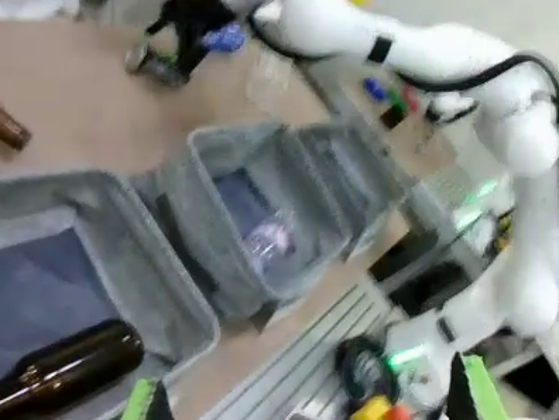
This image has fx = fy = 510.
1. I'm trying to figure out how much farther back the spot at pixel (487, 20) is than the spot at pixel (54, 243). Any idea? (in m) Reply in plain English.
2.470 m.
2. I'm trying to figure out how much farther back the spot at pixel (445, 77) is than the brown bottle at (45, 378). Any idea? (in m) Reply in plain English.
0.312 m.
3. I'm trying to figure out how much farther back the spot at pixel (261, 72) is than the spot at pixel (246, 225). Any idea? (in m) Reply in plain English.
0.314 m.
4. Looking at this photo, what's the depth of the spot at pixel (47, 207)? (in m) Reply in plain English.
About 0.499 m from the camera.
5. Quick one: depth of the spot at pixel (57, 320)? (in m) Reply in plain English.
Somewhere near 0.454 m.
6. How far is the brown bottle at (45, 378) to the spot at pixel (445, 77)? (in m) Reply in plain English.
Straight line: 0.614 m.
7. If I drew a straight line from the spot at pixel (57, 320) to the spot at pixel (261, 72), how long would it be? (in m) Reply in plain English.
About 0.742 m.
